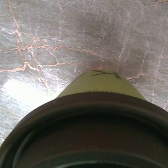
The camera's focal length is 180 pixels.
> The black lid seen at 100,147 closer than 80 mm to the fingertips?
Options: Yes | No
Yes
